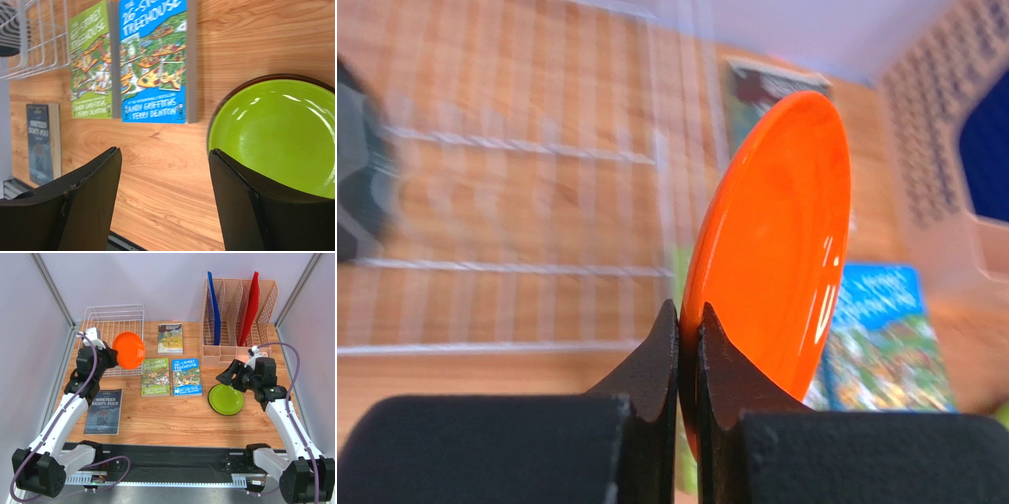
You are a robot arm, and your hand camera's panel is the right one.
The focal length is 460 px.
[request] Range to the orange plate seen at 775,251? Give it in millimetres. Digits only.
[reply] 204
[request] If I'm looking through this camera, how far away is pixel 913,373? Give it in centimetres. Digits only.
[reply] 42.9
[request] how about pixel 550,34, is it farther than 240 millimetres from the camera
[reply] Yes.
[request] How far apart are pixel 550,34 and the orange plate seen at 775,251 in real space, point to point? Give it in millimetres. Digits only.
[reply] 396
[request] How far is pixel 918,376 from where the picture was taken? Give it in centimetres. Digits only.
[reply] 42.9
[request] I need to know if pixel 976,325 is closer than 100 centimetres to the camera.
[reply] Yes.
